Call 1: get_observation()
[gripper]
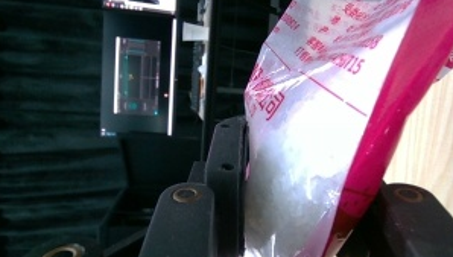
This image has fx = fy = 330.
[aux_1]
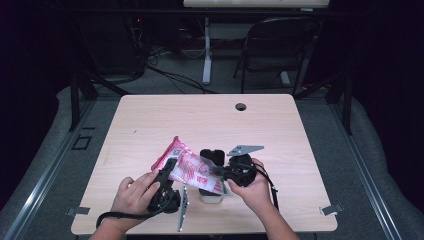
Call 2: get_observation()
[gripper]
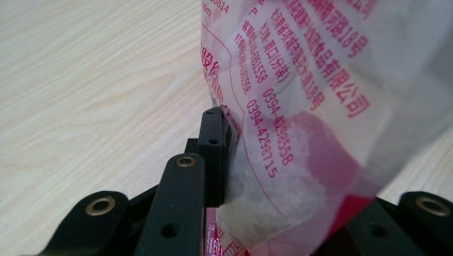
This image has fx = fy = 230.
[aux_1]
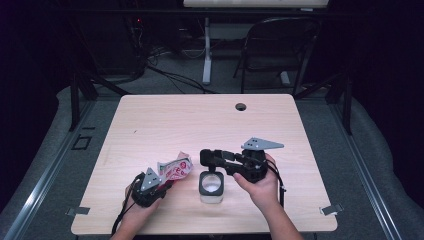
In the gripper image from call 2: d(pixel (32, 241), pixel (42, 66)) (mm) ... 143
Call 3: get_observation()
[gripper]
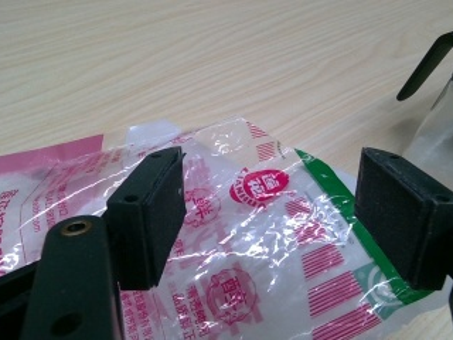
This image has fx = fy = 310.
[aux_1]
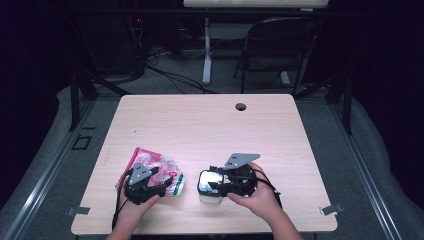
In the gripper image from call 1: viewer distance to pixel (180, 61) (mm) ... 1760
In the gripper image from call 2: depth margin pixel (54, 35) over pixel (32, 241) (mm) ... 100
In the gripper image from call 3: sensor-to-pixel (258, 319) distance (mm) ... 114
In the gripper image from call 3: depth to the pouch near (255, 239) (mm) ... 130
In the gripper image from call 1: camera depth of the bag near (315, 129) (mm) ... 76
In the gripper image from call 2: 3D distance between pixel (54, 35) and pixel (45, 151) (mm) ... 132
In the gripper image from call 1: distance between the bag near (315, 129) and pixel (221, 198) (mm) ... 29
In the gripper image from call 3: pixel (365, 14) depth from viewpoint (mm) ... 329
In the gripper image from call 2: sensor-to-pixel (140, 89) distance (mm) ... 167
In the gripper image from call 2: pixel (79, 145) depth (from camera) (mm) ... 144
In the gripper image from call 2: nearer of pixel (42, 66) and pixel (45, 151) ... pixel (45, 151)
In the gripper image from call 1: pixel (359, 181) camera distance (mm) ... 67
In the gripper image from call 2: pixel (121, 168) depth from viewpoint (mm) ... 132
